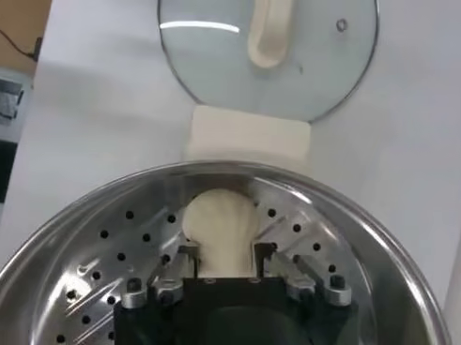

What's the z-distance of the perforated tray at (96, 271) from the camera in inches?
9.5 inches
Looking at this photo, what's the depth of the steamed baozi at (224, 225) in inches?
9.3 inches
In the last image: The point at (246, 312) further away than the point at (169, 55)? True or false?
false
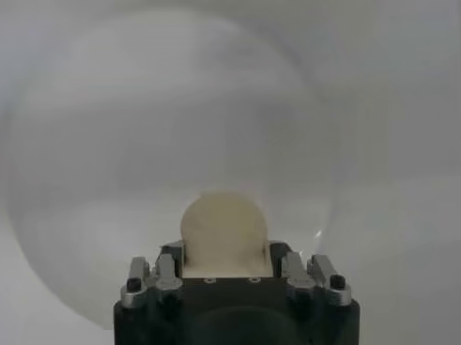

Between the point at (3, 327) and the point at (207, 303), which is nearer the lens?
the point at (207, 303)
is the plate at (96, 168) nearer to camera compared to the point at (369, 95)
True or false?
true
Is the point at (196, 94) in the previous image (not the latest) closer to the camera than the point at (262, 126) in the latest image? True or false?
false
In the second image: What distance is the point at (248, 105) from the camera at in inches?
12.5 inches
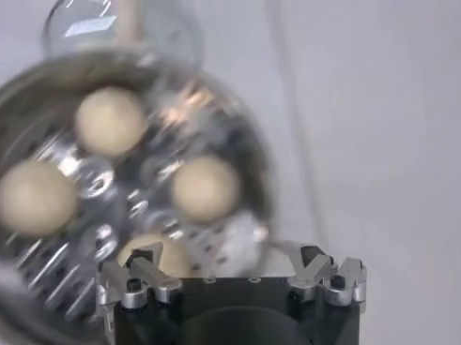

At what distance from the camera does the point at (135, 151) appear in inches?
14.6 inches
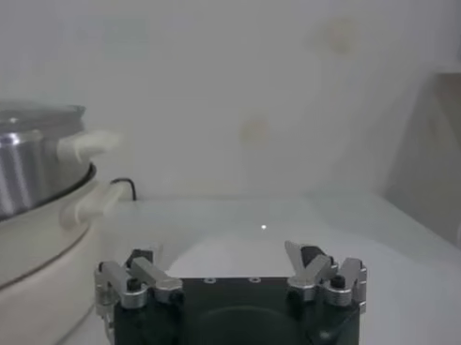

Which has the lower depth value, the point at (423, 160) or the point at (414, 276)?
the point at (414, 276)
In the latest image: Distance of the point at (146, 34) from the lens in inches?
21.7 inches
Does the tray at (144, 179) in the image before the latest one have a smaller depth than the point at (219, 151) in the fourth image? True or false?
true
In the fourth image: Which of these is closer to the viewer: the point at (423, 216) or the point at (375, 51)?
the point at (375, 51)
